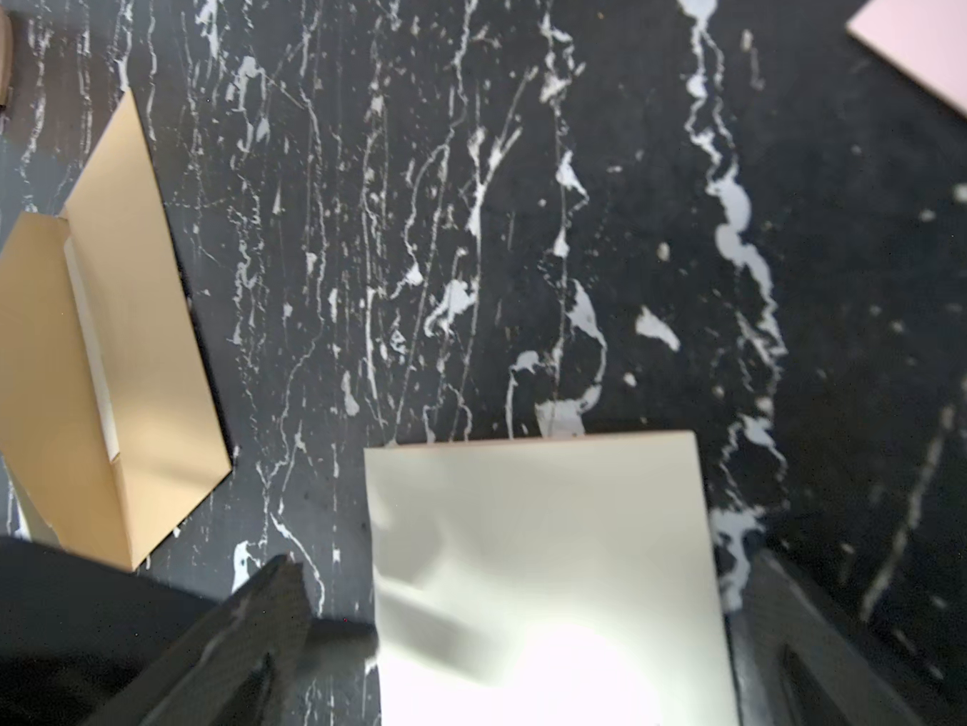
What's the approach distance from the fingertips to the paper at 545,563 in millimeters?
~18 mm
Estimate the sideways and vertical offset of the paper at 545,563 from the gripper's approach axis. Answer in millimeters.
right: 4 mm / down: 21 mm
